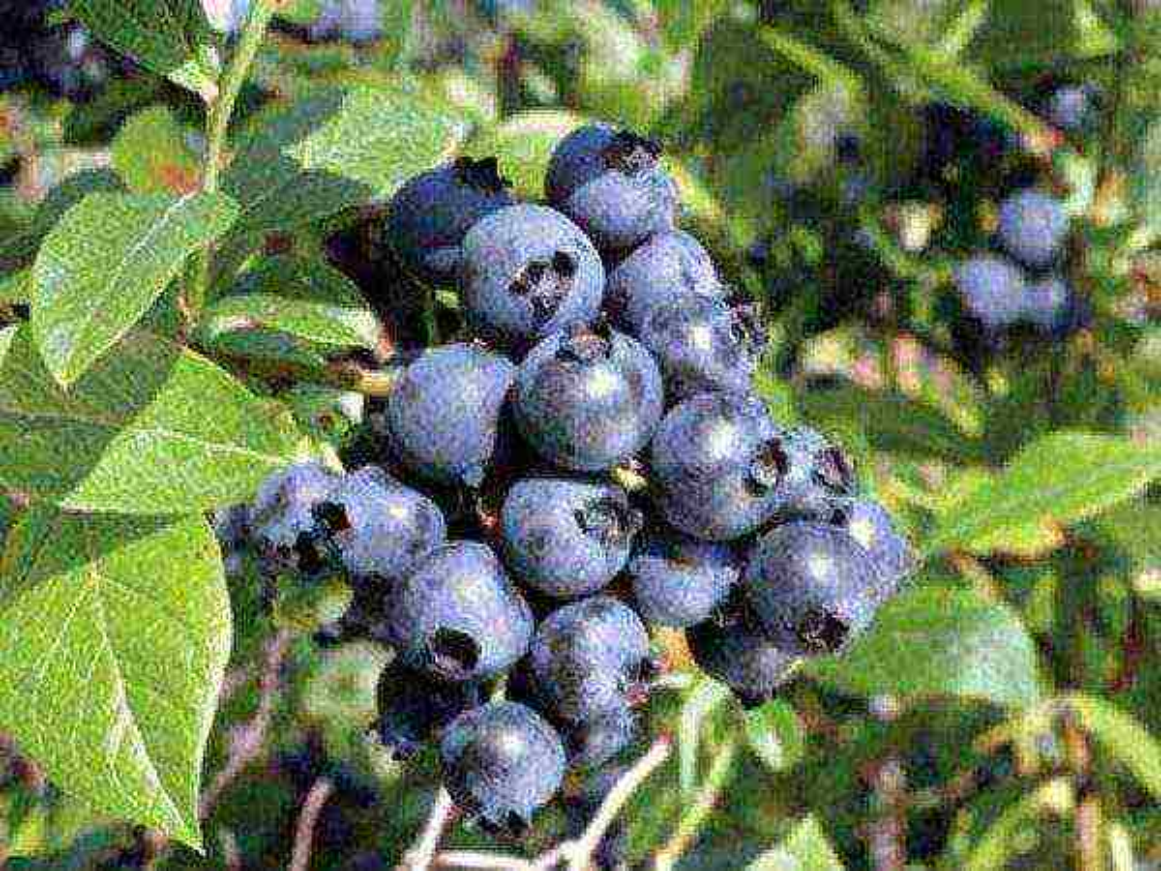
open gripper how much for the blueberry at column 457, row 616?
1.4 centimeters.
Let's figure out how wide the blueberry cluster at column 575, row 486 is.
5.8 centimeters.
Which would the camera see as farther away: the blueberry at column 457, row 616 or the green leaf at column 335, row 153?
The green leaf.
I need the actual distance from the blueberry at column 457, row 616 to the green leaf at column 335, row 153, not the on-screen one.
6.2 centimeters.
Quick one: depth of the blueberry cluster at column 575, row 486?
23.5 centimeters.
